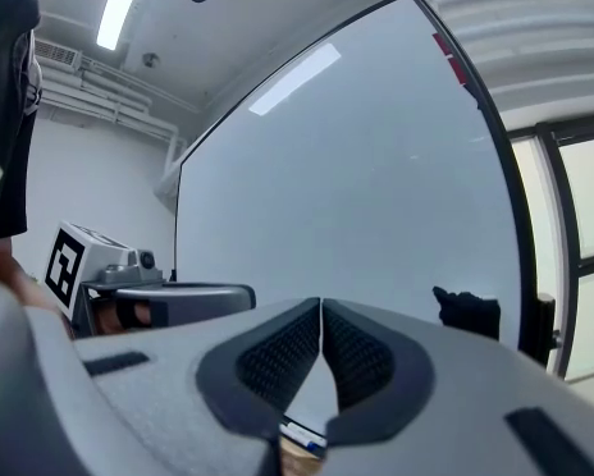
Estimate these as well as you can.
Between the surface at (174, 111) and the surface at (419, 229), how far is it? A rough figure will do. Say it as you would aloud.
Three hundred twenty-six centimetres.
Guess how far the surface at (419, 229) is from the lens. A rough figure will do. Say it as you would aloud.
Twenty-three centimetres.
quick check: the surface at (223, 269) or the surface at (333, 64) closer to cam?
The surface at (333, 64).
Where along the depth axis is the surface at (474, 209), counting from the camera? A rough figure will do. Say it as you would aloud.
Eighteen centimetres.
Do you think the surface at (286, 51) or the surface at (378, 138) is closer to the camera?
The surface at (378, 138).
Distance from camera to the surface at (174, 111): does it exceed 400 centimetres? (Y/N)
N.
So how far is the surface at (286, 51) from the surface at (333, 64)? A rough figure will do. Say it as you would aloud.
One hundred ninety-four centimetres.
